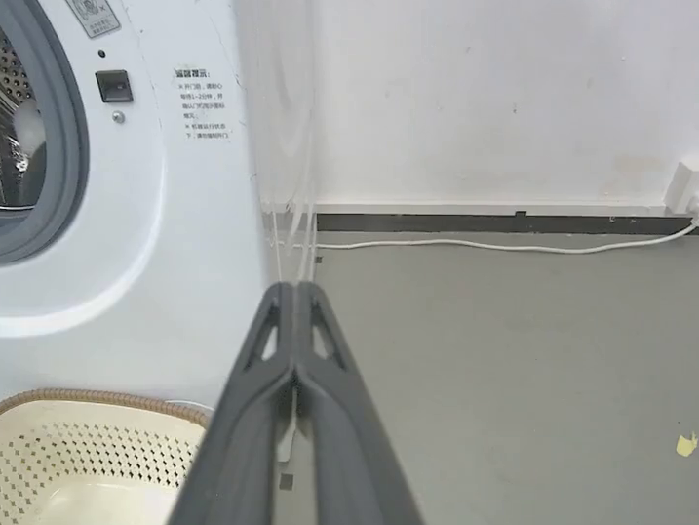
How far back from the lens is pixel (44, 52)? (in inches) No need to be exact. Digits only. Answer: 12
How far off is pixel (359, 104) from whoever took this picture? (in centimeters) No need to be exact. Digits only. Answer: 84
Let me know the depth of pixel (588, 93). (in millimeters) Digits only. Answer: 831
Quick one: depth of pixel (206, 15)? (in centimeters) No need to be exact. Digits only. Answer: 27
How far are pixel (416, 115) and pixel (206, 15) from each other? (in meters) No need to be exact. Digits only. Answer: 0.62
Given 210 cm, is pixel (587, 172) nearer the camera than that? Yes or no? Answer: Yes.
